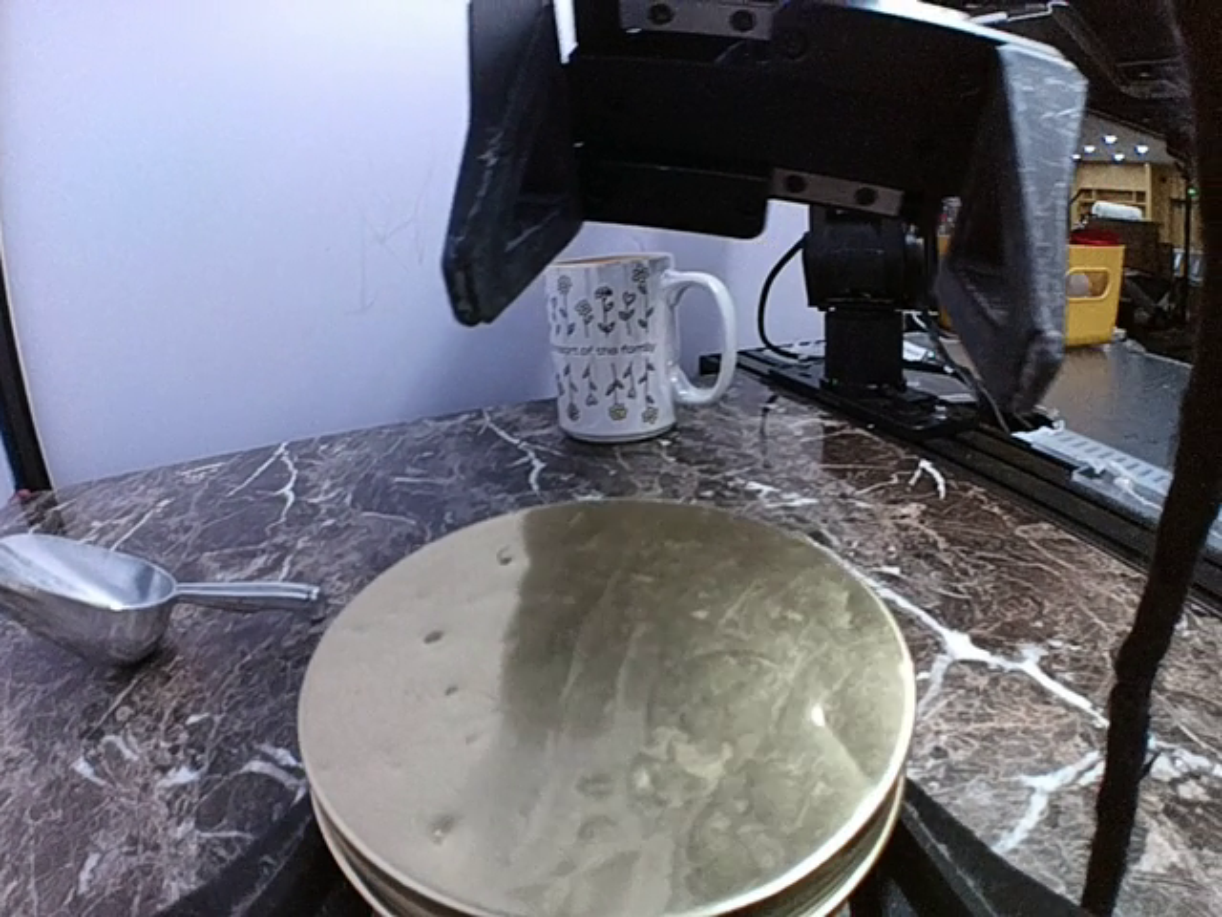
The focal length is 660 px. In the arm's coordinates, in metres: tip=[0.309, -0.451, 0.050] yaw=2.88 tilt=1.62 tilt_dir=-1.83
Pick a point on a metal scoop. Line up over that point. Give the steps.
Metal scoop: at (96, 593)
Spot straight below the gripper: (611, 809)
Gap right in the image ≈ -0.208 m
Gap up in the image ≈ 0.108 m
Image right, in the arm's axes = (cos(yaw), sin(yaw)) = (cos(2.88), sin(2.88)) = (-0.966, 0.259)
Image up, in the arm's axes = (-sin(yaw), cos(yaw)) = (-0.259, -0.966)
Move = gap right × image right + gap up × image up = -0.208 × (-0.966, 0.259) + 0.108 × (-0.259, -0.966) = (0.173, -0.158) m
Target = tip + move = (0.309, -0.451) + (0.173, -0.158) = (0.482, -0.609) m
Distance to move = √(0.173² + (-0.158)²) = 0.234 m
Lined up to begin with (within 0.02 m)? 0.234 ≥ 0.02, so no
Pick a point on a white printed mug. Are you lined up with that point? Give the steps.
White printed mug: at (611, 346)
Spot straight below the gripper: (611, 809)
Gap right in the image ≈ 0.004 m
Gap up in the image ≈ 0.340 m
Image right, in the arm's axes = (cos(yaw), sin(yaw)) = (cos(2.88), sin(2.88)) = (-0.966, 0.259)
Image up, in the arm's axes = (-sin(yaw), cos(yaw)) = (-0.259, -0.966)
Move = gap right × image right + gap up × image up = 0.004 × (-0.966, 0.259) + 0.340 × (-0.259, -0.966) = (-0.092, -0.327) m
Target = tip + move = (0.309, -0.451) + (-0.092, -0.327) = (0.217, -0.778) m
Distance to move = √((-0.092)² + (-0.327)²) = 0.340 m
Lined up (within 0.02 m)? 0.340 ≥ 0.02, so no
